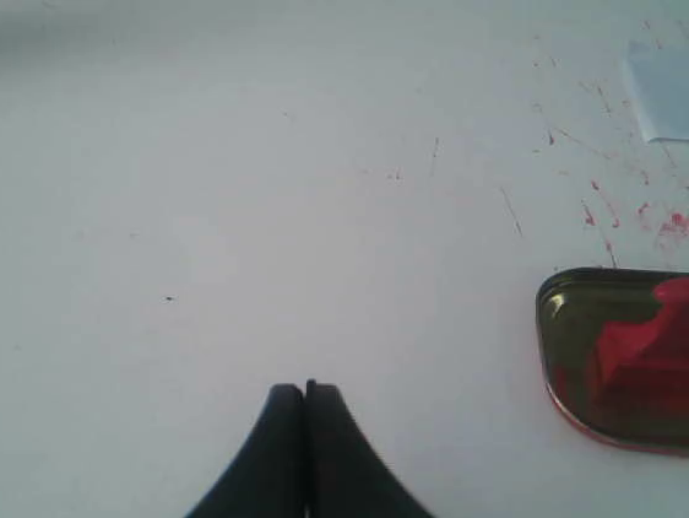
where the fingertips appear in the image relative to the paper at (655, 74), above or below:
below
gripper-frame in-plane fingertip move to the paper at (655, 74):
right by 22 centimeters, up by 5 centimeters
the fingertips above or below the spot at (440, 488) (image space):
above
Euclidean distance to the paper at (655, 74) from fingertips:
38 centimeters
